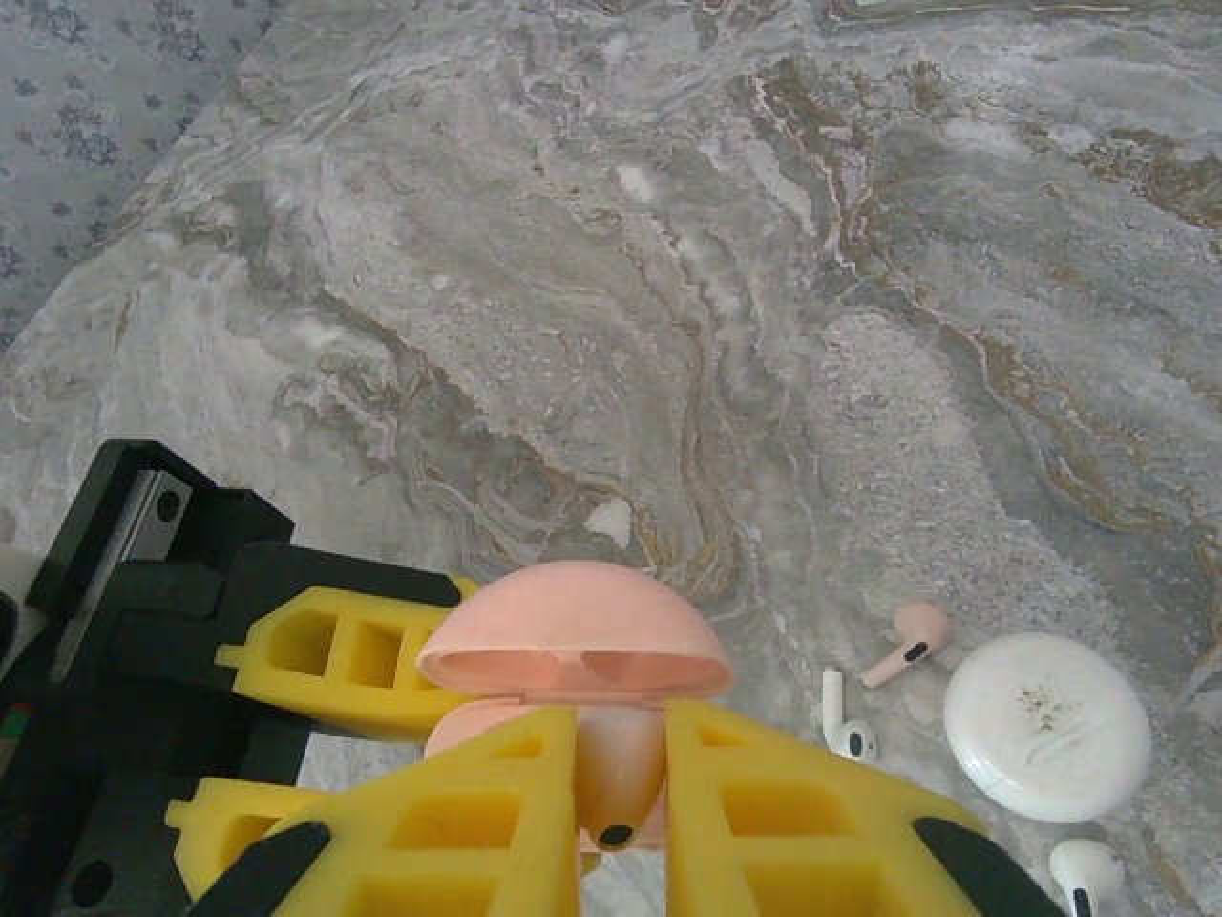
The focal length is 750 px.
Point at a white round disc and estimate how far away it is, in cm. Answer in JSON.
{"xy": [1045, 725], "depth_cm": 19.5}
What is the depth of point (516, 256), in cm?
38.1
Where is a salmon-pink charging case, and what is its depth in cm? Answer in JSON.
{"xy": [583, 635], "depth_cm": 10.1}
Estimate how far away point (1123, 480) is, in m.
0.232
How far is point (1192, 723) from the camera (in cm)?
20.1
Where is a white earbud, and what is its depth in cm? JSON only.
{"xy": [850, 740], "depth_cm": 21.9}
